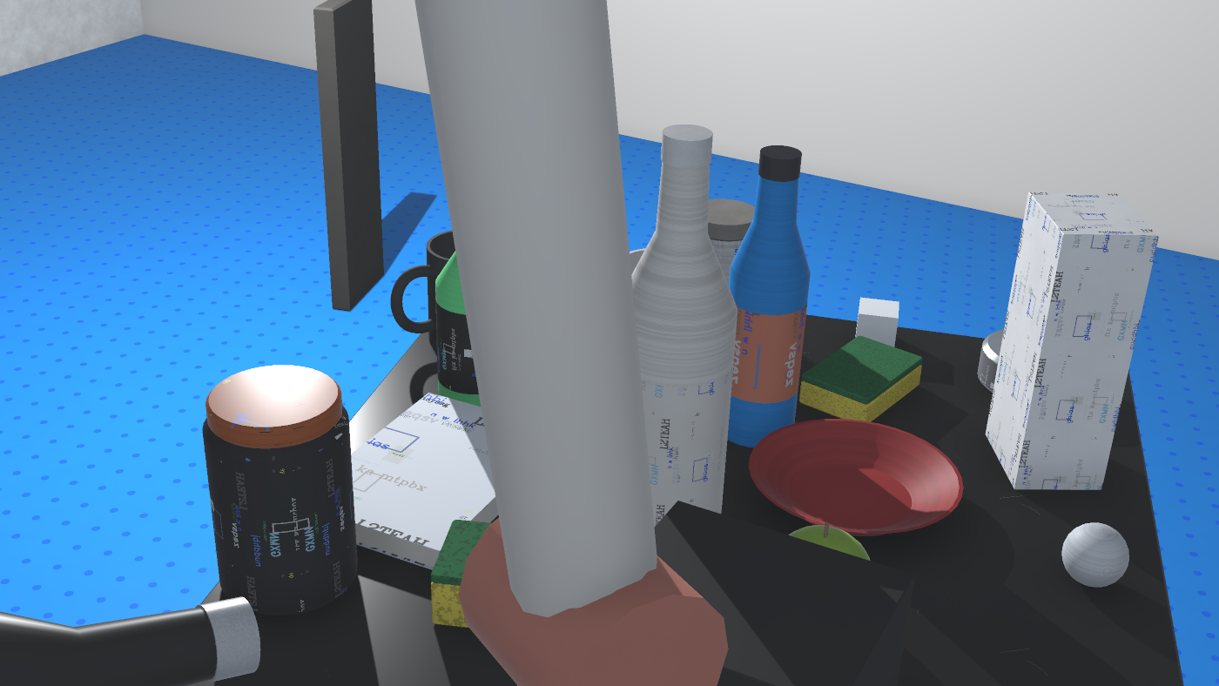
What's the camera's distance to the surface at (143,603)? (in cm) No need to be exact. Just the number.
205
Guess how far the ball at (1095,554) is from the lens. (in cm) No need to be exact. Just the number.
93
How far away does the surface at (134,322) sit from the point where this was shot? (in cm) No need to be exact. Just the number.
284
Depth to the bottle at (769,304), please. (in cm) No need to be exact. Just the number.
105
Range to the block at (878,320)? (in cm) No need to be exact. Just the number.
124
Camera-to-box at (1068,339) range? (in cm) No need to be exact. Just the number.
100
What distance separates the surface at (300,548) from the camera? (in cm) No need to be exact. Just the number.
88
